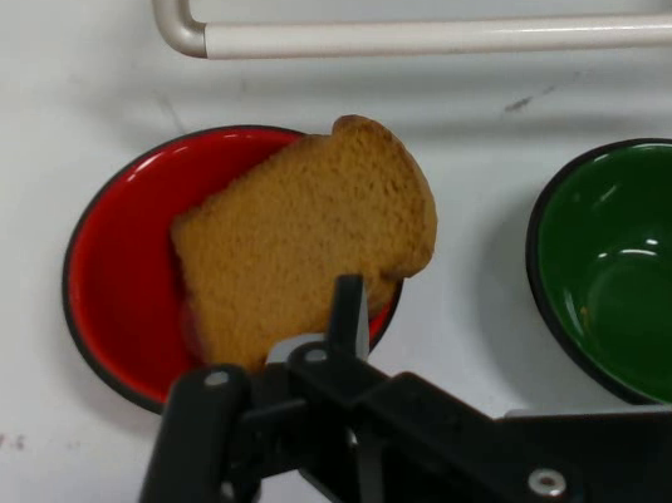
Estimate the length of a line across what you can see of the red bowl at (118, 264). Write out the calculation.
Actual size ~ 13.4 cm
Opposite edges: (99, 376), (212, 129)
Size in the image = sqrt((212 - 99)**2 + (376 - 129)**2) = 272 px
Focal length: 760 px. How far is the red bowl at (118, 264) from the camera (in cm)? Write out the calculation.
Depth = focal length * actual size / size in the image = 760 * 13.4 / 272 = 37.4 cm
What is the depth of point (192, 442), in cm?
11.0
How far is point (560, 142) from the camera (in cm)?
49.1
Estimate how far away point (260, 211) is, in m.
0.385
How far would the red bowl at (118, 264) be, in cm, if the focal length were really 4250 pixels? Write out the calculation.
Depth = focal length * actual size / size in the image = 4250 * 13.4 / 272 = 209.4 cm
